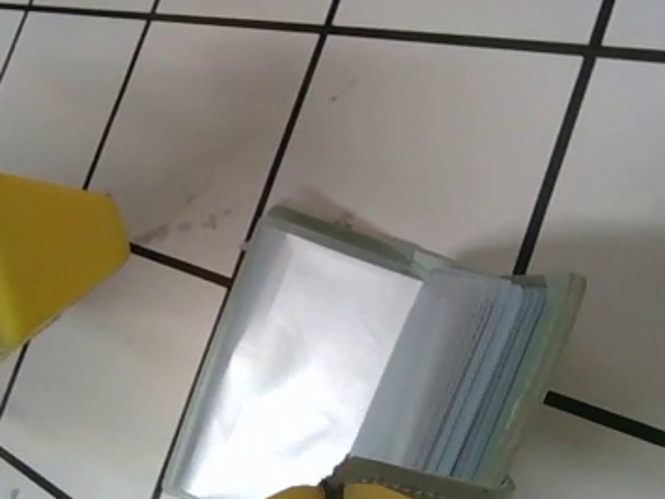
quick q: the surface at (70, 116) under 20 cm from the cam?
no
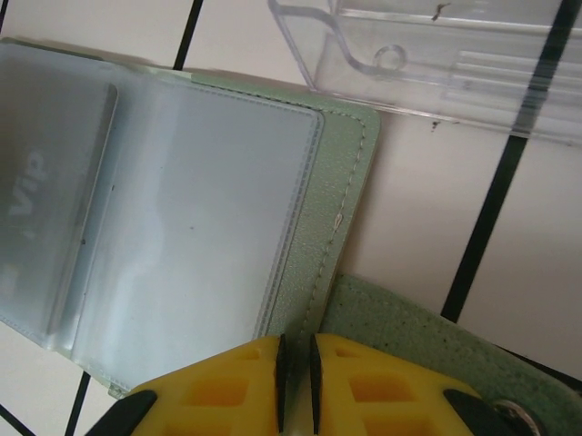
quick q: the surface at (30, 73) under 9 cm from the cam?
no
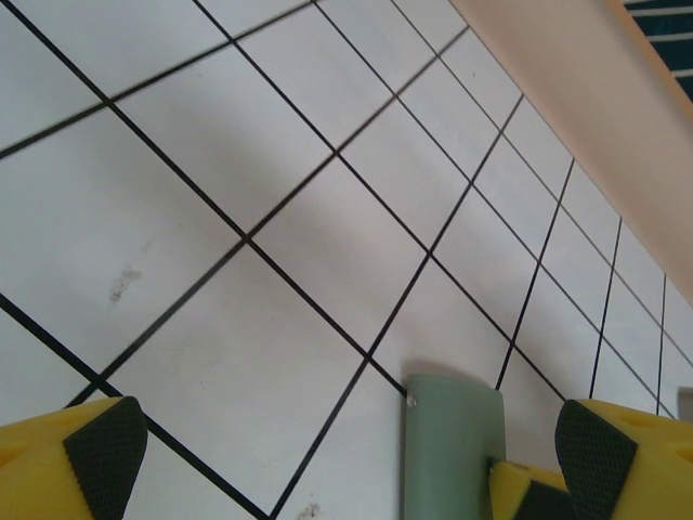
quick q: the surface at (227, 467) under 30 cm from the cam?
yes
